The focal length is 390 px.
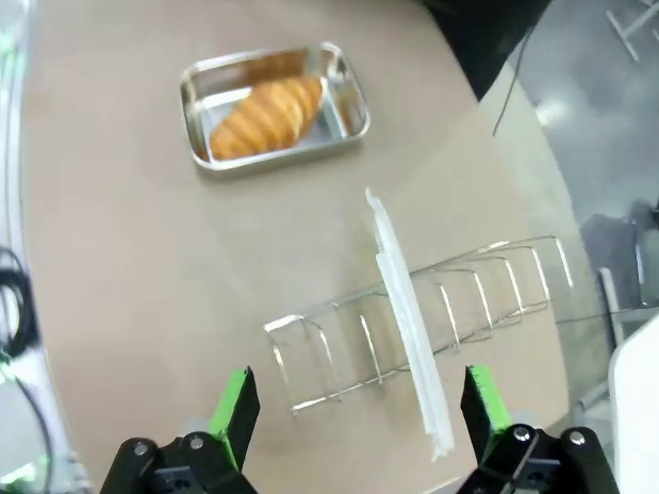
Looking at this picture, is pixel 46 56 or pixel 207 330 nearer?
pixel 207 330

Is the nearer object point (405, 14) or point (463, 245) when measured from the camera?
point (463, 245)

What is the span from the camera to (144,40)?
454 mm

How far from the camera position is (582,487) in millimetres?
67

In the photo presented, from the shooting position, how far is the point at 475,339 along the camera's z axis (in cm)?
38.7

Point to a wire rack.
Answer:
(449, 314)

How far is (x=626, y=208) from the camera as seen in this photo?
1.477 metres

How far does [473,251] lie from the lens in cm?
40.8

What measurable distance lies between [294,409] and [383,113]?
1.131 feet

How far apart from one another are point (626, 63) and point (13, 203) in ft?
9.563

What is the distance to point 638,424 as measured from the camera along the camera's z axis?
384 mm

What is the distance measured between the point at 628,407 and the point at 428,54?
561mm

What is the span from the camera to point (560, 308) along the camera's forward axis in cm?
131.2

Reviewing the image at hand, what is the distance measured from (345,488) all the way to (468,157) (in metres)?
0.395

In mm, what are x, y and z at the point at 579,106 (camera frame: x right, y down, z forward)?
(1256, -714, 1583)

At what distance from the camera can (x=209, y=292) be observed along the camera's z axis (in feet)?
1.252

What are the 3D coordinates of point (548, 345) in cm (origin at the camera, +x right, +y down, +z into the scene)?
(25.4, 11.2, 39.1)
